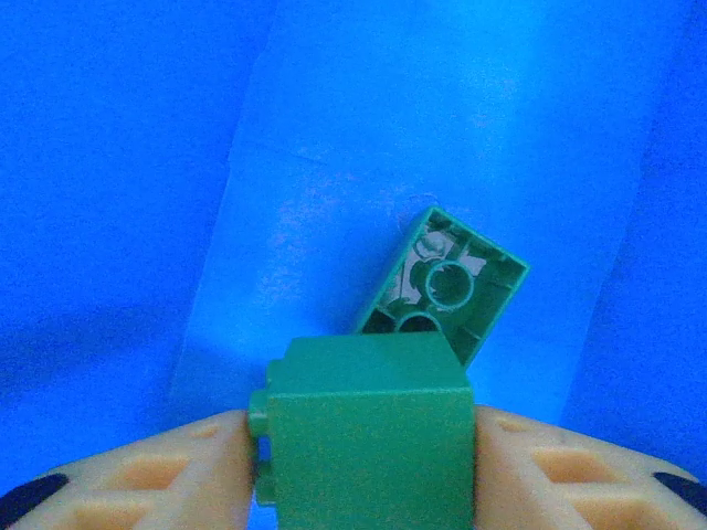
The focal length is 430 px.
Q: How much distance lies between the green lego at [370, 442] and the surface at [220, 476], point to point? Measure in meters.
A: approximately 0.026 m
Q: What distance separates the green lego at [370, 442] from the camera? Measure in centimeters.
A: approximately 7.8 cm
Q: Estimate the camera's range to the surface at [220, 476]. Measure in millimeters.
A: approximately 72 mm
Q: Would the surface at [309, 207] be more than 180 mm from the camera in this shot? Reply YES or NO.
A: NO
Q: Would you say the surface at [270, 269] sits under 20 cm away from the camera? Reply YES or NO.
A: YES
